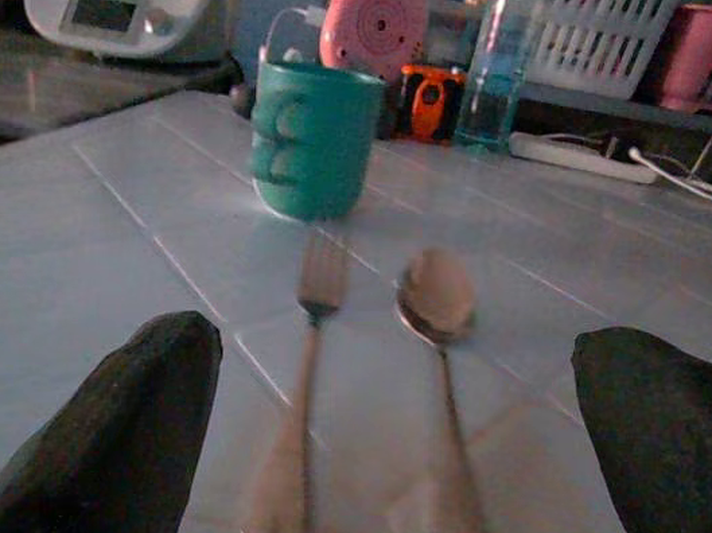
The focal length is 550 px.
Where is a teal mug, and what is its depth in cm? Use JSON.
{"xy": [316, 112], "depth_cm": 31.7}
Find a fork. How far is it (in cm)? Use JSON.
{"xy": [275, 529], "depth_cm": 15.1}
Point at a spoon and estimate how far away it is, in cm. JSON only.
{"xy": [436, 291], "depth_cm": 29.6}
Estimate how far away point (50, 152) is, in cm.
40.0
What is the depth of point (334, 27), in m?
0.669
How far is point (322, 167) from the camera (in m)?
0.338
